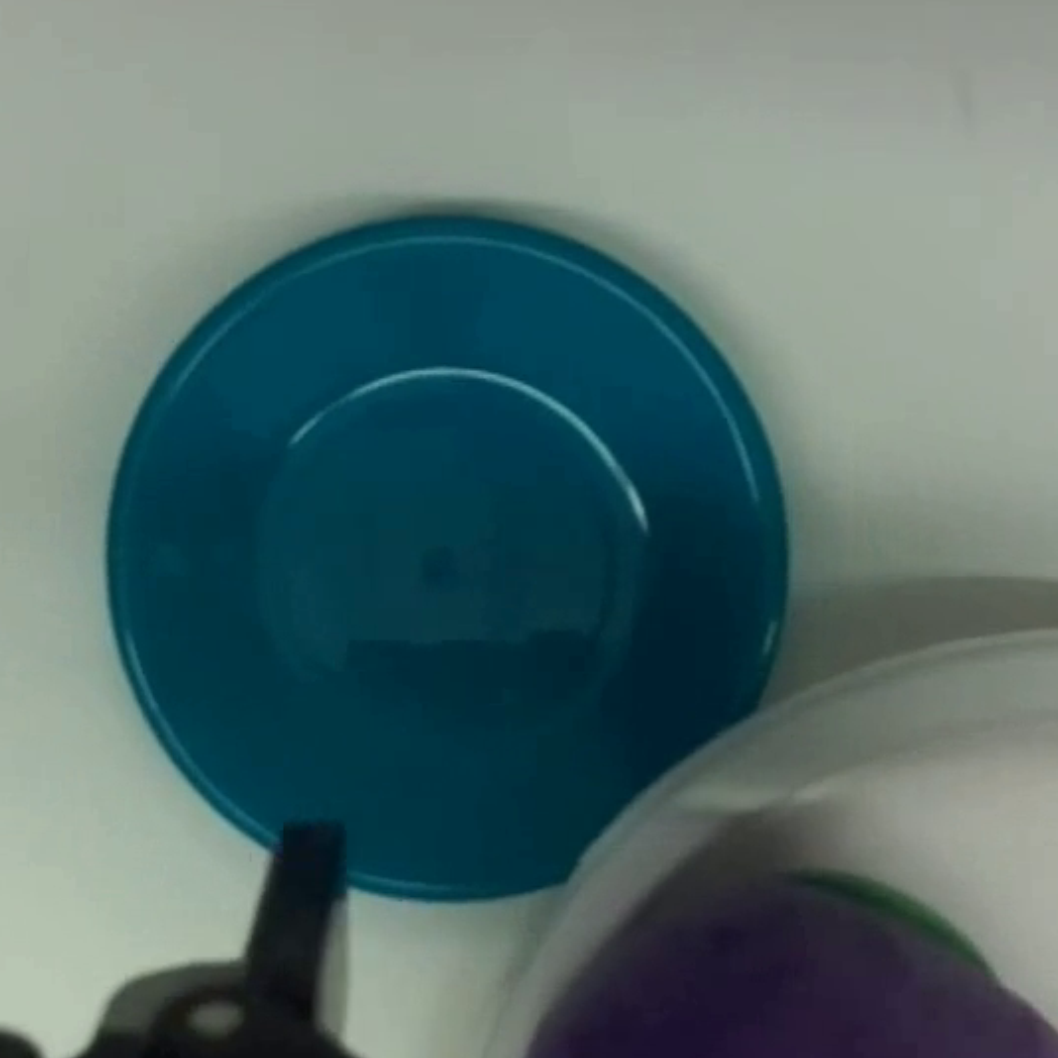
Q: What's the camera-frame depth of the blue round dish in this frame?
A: 217 millimetres from the camera.
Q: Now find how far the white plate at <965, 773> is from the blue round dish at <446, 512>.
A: It's about 87 millimetres.
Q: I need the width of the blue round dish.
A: 100 millimetres wide.
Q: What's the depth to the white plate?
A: The depth is 216 millimetres.
